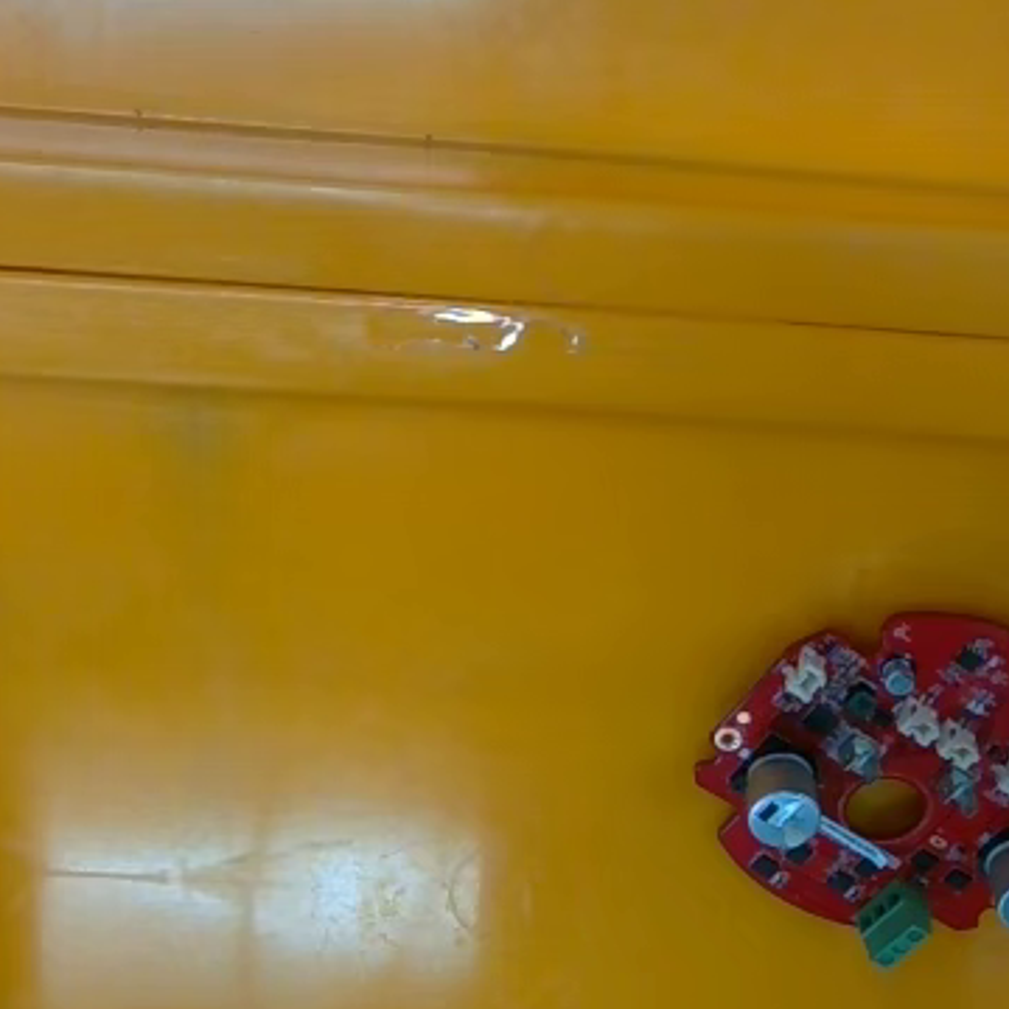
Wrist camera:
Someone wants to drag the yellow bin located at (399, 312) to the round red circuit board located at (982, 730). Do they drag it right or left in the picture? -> right
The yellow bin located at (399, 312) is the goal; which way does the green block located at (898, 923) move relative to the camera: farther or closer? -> closer
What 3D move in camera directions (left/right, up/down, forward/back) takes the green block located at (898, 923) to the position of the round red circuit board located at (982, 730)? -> right: 1.4 centimeters, up: 4.8 centimeters, back: 1.7 centimeters
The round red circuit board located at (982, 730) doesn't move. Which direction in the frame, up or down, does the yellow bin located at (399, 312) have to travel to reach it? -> down
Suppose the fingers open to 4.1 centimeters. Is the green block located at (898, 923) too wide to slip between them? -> no
